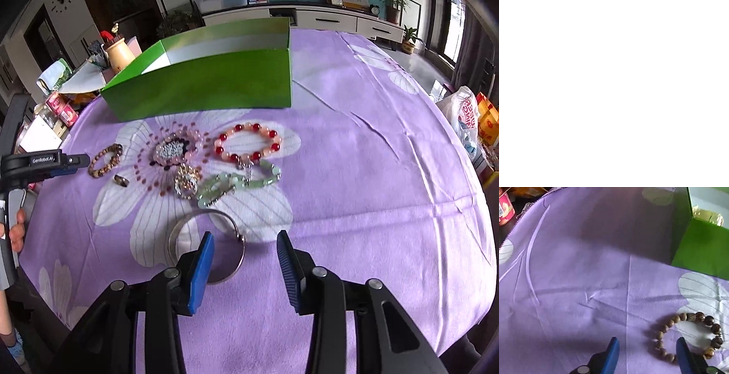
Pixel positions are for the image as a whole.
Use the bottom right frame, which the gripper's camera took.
Figure out whether the point at x=656, y=372 or the point at x=595, y=215 is nearer the camera.
The point at x=656, y=372.

Figure out whether the point at x=616, y=226 or the point at x=600, y=269 is nearer the camera.
The point at x=600, y=269.

Depth reading at the point at x=646, y=312? Give it in meters.
0.144 metres.

How far does the point at x=714, y=348 lie from the point of view of this shot? Give it in meters.
0.117 metres.

Find the depth of the point at x=613, y=287. Give it in meters.
0.159 metres.

Find the real distance, not the image one, between the point at x=600, y=269 and the point at x=616, y=226. Give it in meters.
0.075 metres.

